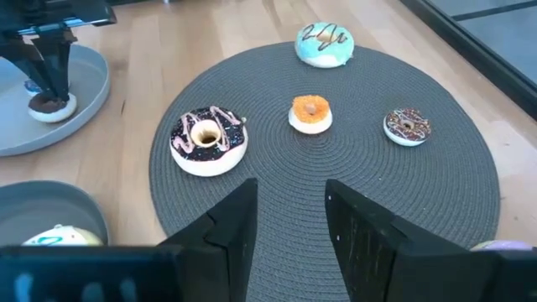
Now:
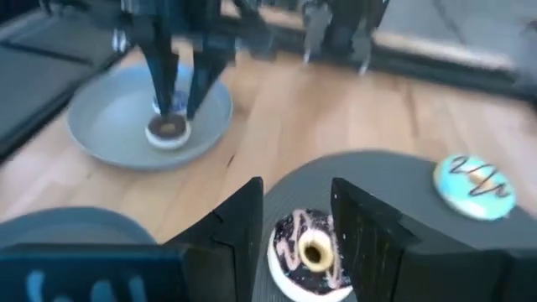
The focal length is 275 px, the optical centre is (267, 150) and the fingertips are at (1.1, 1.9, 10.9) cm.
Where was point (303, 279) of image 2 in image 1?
[200, 155]
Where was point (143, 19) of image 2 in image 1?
out of view
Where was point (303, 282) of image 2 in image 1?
[200, 157]
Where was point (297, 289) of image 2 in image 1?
[197, 164]
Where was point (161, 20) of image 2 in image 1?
out of view
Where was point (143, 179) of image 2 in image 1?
[44, 154]
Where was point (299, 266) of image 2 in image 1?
[194, 148]
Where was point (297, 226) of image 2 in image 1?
[186, 124]
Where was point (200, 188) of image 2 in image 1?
[102, 139]
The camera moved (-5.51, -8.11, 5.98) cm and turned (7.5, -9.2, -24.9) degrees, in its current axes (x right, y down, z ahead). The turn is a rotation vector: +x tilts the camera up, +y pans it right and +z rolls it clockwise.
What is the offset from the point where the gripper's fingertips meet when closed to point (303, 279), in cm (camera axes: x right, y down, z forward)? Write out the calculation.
In image 1: (200, 155)
Lens distortion: small
With the camera's turn undone = (200, 155) rotated by (-7.5, 9.2, 24.9) degrees = (240, 171)
Disparity in y = 171 - 279 = -108 px
Pixels from centre = 171 - 150 = 21 px
Depth = (focal length × move down - pixels from centre × move ahead) / disparity = (275 × (-8.11) - 21 × 5.98) / (-108) = (-2230.25 - 125.58) / (-108) = -2355.83 / (-108) = 21.8 cm
Right of the camera = (x - centre x) × depth / focal length = (303 - 267) × 21.8 / 275 = 2.9 cm
Down from the camera = (y - centre y) × depth / focal length = (279 - 150) × 21.8 / 275 = 10.2 cm
Offset = (right, down, depth) - fingertips = (2.9, 10.2, 21.8) - (1.1, 1.9, 10.9) = (1.8, 8.3, 10.9) cm
Between the fingers? no
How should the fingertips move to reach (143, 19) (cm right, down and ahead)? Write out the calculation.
In image 1: out of view, so can't triangulate
Depth by eye ≈ 25.4 cm
Right of the camera ≈ -11.6 cm
Down from the camera ≈ -12.2 cm
Offset = (right, down, depth) - fingertips = (-11.6, -12.2, 25.4) - (1.1, 1.9, 10.9) = (-12.7, -14.1, 14.5) cm
Between the fingers? no
